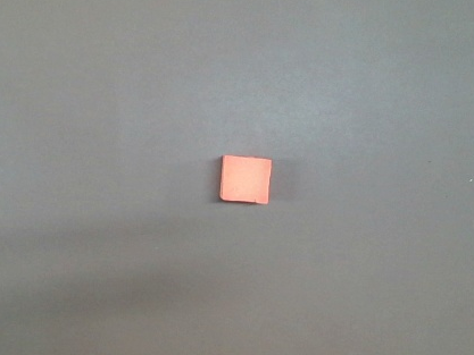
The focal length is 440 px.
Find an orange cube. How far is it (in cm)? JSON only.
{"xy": [246, 179], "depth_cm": 59.1}
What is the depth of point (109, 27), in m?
0.61
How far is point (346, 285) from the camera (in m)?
0.65
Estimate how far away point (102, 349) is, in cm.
67.1
